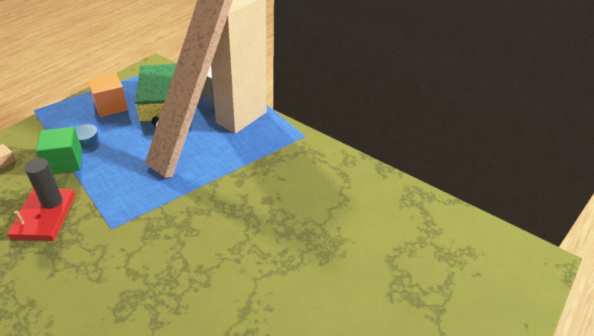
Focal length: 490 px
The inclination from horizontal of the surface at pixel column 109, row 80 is 0°.
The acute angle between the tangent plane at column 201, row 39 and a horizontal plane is 57°.
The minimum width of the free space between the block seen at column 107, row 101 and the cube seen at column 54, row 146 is 3 inches.
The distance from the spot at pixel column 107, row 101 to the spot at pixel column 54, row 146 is 5 inches.
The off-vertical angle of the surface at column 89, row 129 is 90°.
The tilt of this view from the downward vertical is 47°.
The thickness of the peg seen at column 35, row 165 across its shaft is 1 inch.
